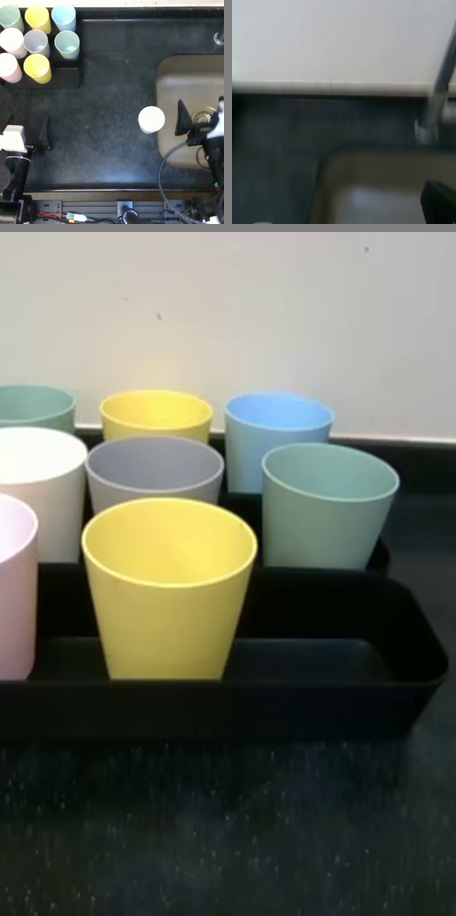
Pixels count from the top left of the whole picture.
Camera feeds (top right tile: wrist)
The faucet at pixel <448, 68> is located 35.0 cm from the end effector's fingertips.
